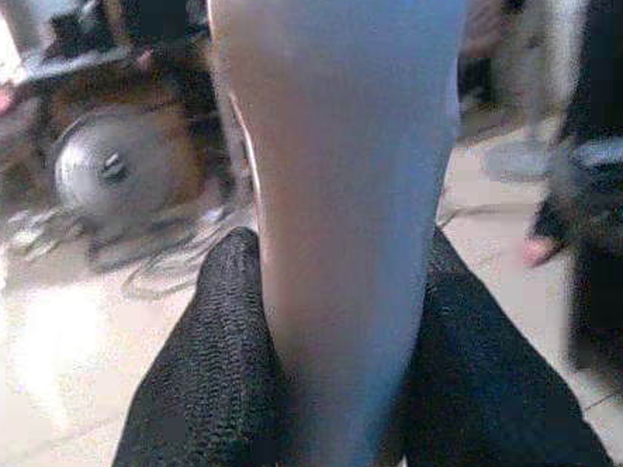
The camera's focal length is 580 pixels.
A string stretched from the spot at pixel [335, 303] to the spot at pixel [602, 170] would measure 1008 mm.
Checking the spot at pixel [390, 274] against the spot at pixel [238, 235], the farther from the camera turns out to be the spot at pixel [238, 235].
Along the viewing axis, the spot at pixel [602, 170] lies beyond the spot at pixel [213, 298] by 876 mm.
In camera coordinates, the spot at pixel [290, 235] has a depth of 62 mm.
